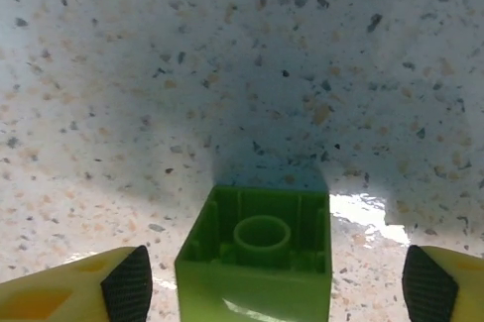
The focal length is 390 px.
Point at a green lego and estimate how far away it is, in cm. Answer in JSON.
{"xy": [253, 262], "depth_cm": 8.4}
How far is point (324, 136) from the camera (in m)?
0.097
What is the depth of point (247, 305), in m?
0.078
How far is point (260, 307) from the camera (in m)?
0.078
